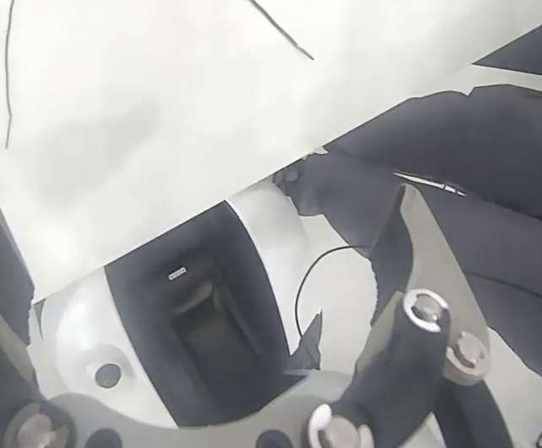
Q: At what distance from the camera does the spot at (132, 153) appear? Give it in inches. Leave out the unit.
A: 9.9
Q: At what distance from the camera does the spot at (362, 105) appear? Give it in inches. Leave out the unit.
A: 14.3
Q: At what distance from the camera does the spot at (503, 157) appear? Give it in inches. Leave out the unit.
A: 27.8
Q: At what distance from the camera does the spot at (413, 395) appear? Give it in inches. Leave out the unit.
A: 3.1
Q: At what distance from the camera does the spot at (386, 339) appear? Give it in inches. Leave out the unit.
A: 3.4
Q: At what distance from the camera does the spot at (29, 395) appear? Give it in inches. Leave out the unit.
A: 2.5
